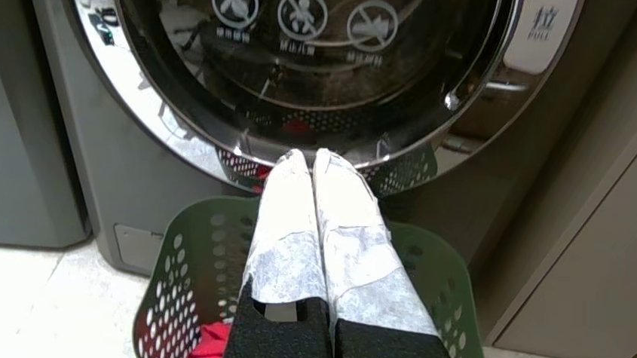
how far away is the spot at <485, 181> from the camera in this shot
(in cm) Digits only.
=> 67.4
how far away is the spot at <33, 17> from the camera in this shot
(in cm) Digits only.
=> 62.1
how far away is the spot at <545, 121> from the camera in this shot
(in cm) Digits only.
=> 61.5
